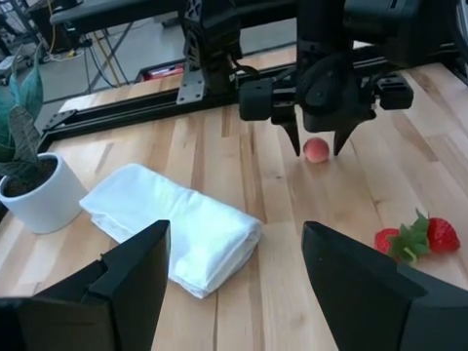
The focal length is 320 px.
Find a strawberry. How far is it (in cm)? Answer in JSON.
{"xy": [443, 238], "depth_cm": 28.0}
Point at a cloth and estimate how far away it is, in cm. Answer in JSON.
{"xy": [135, 199], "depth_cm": 41.4}
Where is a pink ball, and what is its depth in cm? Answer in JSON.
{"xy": [315, 146], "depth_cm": 40.6}
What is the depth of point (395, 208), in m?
0.34
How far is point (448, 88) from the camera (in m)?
0.45
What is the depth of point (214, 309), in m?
0.31
